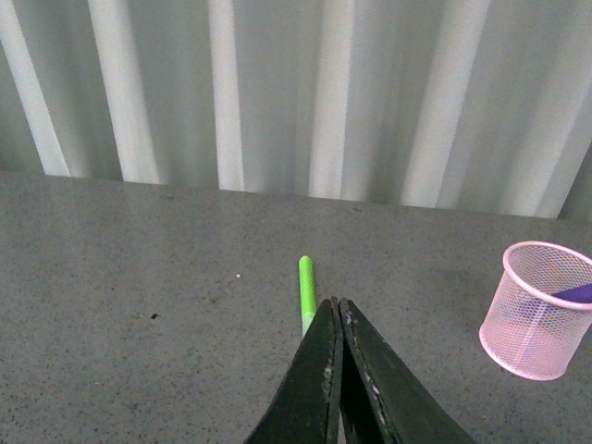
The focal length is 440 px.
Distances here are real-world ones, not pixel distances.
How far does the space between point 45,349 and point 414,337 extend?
0.353 metres

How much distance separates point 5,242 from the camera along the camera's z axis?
0.540 metres

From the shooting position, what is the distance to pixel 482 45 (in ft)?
1.767

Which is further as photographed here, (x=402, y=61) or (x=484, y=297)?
(x=402, y=61)

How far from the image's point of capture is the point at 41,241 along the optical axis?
1.792ft

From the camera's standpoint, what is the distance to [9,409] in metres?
0.342

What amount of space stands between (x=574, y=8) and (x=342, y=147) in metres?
0.325

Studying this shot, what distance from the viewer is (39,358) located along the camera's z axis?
38.7 centimetres

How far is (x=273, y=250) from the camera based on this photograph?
554 millimetres

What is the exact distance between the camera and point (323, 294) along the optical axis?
485 mm

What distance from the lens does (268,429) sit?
0.061 metres

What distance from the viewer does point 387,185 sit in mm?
695

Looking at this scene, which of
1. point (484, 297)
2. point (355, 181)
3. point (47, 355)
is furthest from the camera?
point (355, 181)

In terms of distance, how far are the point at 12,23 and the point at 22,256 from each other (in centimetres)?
30.8

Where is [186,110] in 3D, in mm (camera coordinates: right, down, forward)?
(-166, -170, 659)

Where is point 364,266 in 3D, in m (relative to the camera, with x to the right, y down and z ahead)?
(0.084, 0.054, 0.537)

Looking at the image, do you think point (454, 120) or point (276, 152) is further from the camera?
point (276, 152)

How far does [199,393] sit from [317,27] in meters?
0.462

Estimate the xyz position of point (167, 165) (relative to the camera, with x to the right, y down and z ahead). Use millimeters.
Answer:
(-206, -89, 693)

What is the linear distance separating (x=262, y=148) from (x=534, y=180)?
1.328 feet

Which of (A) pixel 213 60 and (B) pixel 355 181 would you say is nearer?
(A) pixel 213 60

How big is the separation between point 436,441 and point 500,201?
2.300ft

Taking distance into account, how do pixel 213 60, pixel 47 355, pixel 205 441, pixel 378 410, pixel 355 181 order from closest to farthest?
1. pixel 378 410
2. pixel 205 441
3. pixel 47 355
4. pixel 213 60
5. pixel 355 181
